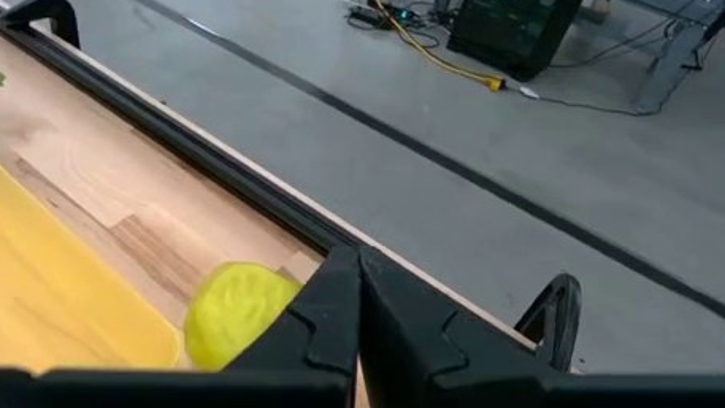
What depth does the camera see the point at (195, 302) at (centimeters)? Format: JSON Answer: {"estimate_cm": 28.7}
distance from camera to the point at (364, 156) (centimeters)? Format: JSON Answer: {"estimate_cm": 192.6}
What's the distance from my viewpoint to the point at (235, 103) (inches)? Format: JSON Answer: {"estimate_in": 77.6}
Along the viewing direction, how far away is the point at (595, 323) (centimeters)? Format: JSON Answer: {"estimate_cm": 161.2}
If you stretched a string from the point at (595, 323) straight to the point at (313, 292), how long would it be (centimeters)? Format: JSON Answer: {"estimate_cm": 171.1}
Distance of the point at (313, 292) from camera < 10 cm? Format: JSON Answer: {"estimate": true}
